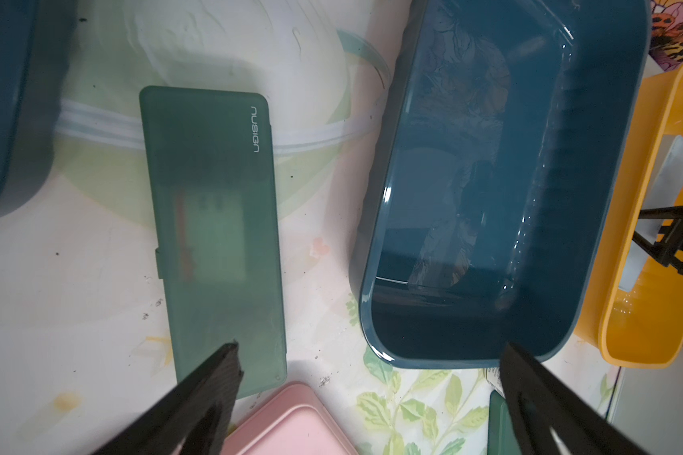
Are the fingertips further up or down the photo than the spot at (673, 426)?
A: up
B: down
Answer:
A
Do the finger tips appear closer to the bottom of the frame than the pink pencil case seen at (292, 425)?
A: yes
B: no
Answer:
B
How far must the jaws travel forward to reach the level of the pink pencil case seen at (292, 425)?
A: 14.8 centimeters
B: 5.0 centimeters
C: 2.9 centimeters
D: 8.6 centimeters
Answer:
B
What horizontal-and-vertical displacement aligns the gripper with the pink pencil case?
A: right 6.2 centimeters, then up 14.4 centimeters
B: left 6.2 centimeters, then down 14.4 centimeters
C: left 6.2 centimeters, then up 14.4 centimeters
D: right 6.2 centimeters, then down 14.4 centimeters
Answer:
B
